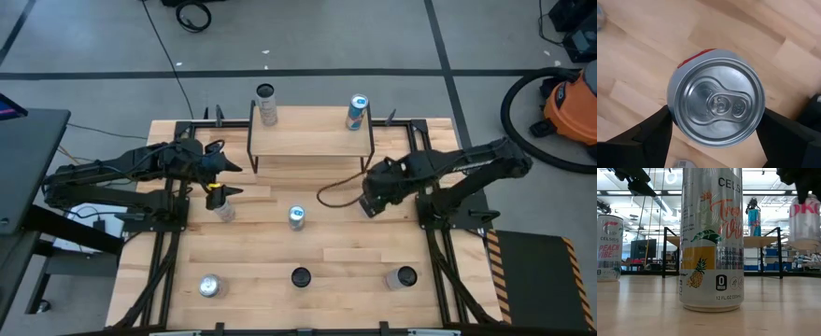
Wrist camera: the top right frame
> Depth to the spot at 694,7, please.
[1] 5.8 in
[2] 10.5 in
[2] 10.5 in
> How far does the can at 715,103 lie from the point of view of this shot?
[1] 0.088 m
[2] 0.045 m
[1] 0.088 m
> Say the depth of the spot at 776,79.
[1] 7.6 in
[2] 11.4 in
[2] 11.4 in
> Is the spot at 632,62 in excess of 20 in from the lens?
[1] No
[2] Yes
[1] No
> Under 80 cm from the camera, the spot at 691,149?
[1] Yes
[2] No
[1] Yes
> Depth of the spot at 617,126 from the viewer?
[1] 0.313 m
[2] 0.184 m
[1] 0.313 m
